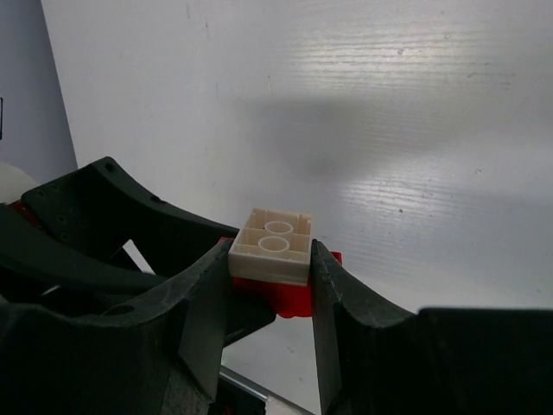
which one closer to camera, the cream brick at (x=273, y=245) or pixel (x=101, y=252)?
The cream brick at (x=273, y=245).

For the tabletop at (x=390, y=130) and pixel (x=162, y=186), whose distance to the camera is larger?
Pixel (x=162, y=186).

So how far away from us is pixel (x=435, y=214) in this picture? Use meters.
0.258 meters.

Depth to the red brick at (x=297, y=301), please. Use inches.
5.9 inches.

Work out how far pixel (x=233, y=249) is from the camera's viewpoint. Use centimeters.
13.7 centimeters.

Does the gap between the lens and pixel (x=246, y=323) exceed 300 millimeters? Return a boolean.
False

